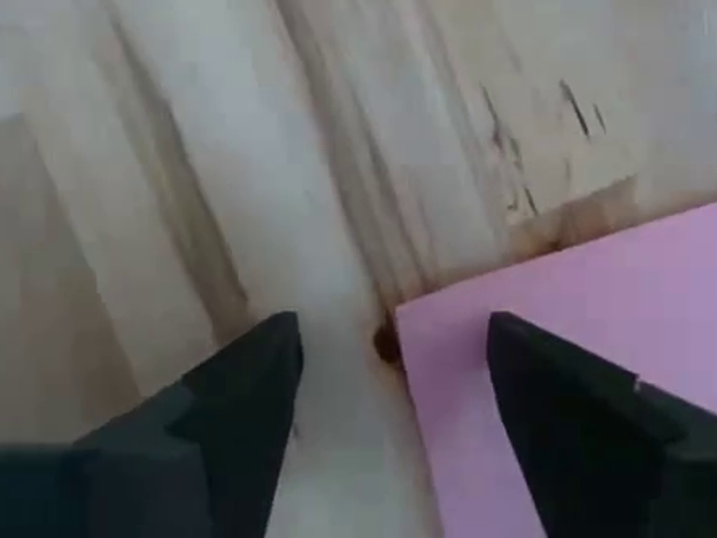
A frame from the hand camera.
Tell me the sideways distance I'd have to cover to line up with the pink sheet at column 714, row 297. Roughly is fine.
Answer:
right 8 cm
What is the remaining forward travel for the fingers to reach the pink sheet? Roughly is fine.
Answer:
2 cm
